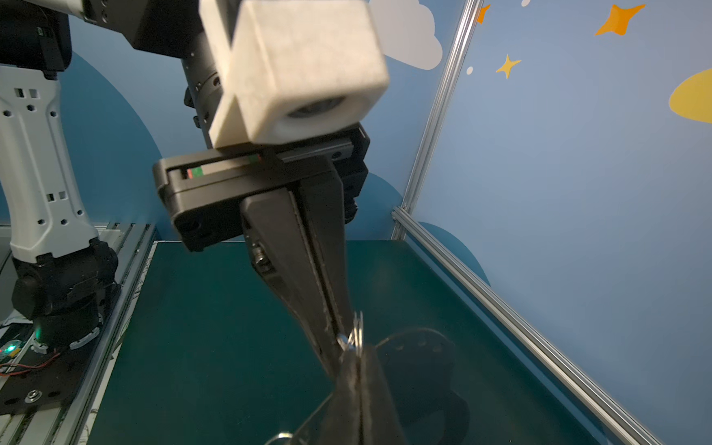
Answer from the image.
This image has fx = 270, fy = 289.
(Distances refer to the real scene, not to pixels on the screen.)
Input: Find the distance between pixel (278, 199) and pixel (285, 258).
Output: Around 0.9 inches.
Input: Find the distance between pixel (338, 362) and pixel (375, 223).
Output: Around 33.3 inches.
Input: Find the distance between pixel (572, 290) and pixel (351, 323).
Output: Around 23.7 inches.
Input: What distance is pixel (212, 422) from the camera at?
Output: Around 14.2 inches.
Input: Which lies at the greater depth: pixel (338, 362) or pixel (375, 223)?
Output: Pixel (375, 223).
Input: How much larger is the depth of pixel (572, 290) than that of pixel (351, 323)?
Output: Around 16.5 inches.
Input: For this image, determine the depth of pixel (285, 258).
Output: Around 4.6 inches.
